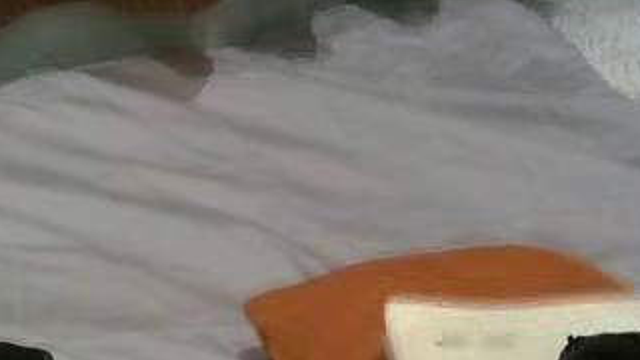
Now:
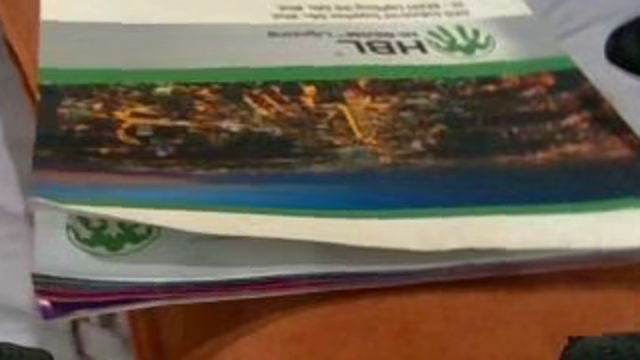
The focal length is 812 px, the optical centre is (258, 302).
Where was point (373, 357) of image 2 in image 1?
out of view
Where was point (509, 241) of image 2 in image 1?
out of view
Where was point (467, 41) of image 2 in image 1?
out of view
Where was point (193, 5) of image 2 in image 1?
out of view
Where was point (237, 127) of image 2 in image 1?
out of view
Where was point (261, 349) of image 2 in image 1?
out of view
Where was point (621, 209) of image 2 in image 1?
out of view
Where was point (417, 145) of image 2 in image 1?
out of view
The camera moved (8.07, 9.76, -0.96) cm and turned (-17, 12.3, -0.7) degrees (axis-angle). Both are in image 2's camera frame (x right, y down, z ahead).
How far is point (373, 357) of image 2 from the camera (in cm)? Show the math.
Same point in image 1: out of view, so can't triangulate
Depth ~ 22.6 cm
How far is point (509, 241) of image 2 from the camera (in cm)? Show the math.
Same point in image 1: out of view, so can't triangulate
Depth ~ 23.5 cm
